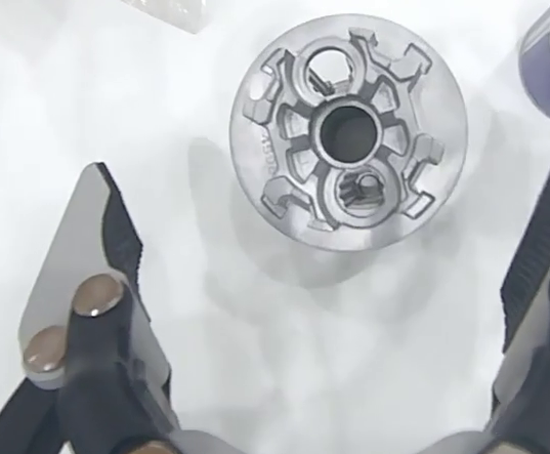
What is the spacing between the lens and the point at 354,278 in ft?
0.597

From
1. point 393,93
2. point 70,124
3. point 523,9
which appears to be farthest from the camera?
point 70,124

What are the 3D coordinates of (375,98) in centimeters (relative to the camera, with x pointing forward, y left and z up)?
(11.5, -2.3, 2.8)

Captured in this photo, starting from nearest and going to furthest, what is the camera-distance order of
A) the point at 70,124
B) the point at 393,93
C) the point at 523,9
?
the point at 393,93, the point at 523,9, the point at 70,124

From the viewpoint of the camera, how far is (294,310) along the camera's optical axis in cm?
18.9

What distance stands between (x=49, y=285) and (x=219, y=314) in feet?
0.335

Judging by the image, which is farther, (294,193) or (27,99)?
(27,99)

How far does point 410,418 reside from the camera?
184 mm

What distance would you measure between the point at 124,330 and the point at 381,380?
121mm

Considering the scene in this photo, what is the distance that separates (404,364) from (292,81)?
0.111 meters

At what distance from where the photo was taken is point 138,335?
0.090m

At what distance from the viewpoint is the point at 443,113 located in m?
0.114

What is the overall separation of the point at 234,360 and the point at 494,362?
0.092m

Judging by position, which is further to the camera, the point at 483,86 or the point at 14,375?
the point at 14,375

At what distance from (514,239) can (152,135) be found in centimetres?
13.7

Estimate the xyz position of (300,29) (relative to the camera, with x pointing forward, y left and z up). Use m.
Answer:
(0.122, -0.006, 0.048)

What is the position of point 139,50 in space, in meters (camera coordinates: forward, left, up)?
(0.190, 0.052, 0.064)

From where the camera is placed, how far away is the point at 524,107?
158mm

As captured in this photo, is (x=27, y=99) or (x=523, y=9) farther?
(x=27, y=99)

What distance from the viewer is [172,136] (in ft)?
0.628

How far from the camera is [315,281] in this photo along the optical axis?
0.186m

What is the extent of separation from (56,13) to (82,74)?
2.7 cm

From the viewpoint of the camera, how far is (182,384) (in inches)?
8.03
